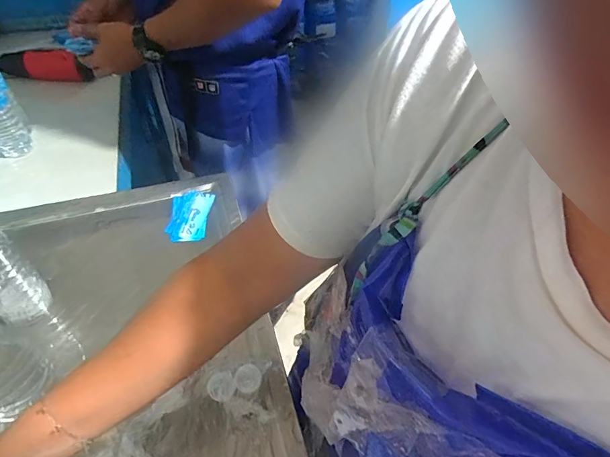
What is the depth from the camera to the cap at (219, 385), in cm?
44.6
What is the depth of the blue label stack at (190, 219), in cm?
63.1
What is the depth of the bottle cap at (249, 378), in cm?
45.3
